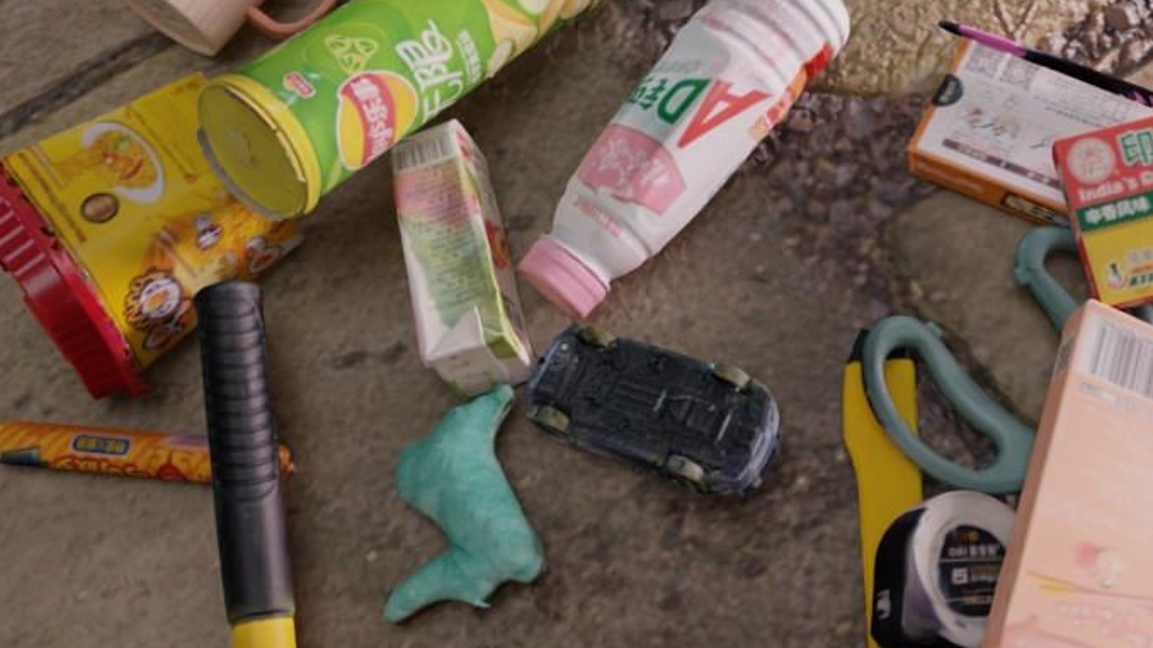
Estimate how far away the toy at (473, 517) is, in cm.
68.7
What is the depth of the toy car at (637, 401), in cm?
69.5
